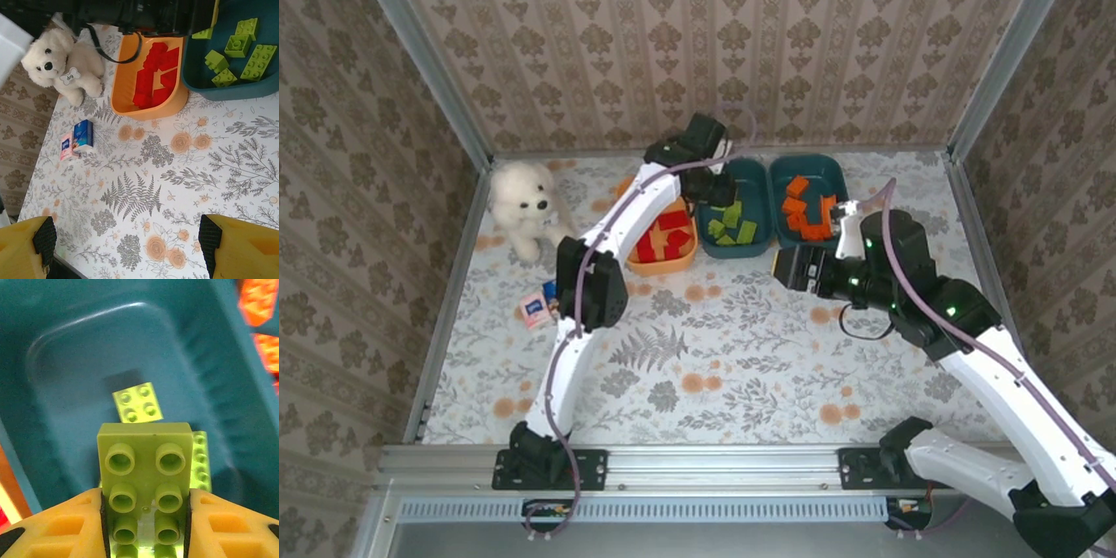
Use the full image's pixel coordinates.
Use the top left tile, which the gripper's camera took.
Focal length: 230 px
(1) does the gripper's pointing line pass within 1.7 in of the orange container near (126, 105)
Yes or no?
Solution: No
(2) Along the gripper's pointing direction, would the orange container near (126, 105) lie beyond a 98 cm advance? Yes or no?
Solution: No
